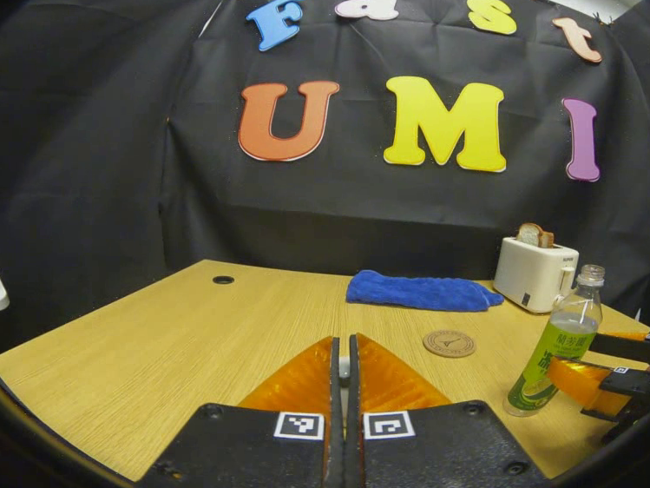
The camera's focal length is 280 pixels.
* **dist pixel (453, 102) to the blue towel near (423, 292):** 23.2 in
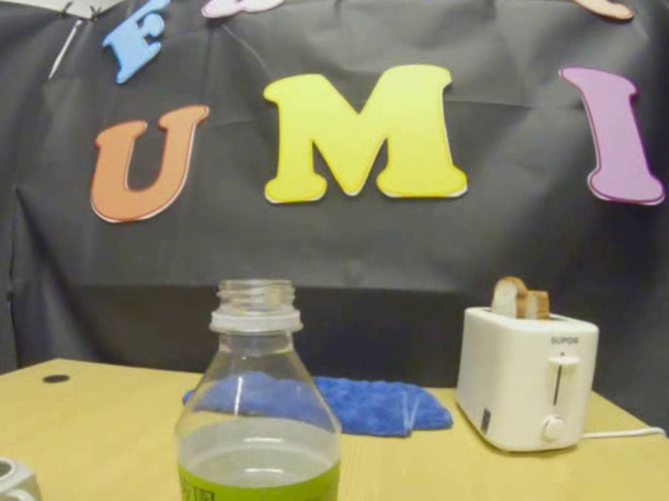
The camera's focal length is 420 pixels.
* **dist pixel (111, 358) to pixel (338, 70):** 32.2 in
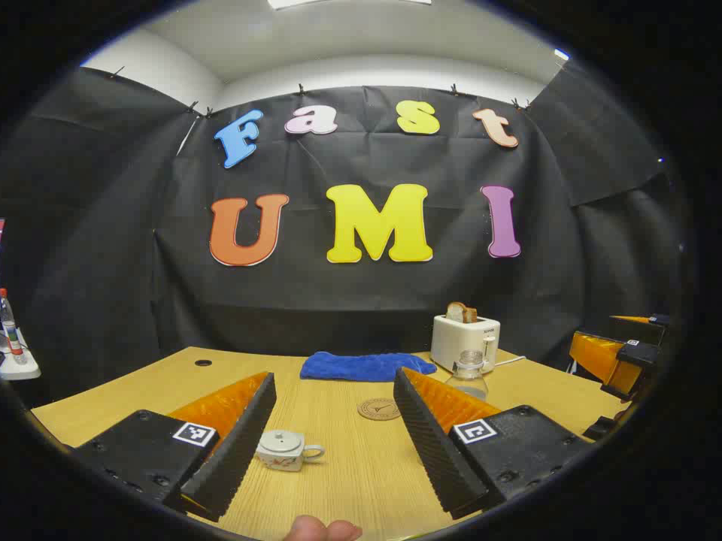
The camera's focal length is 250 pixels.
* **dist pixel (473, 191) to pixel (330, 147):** 22.8 in
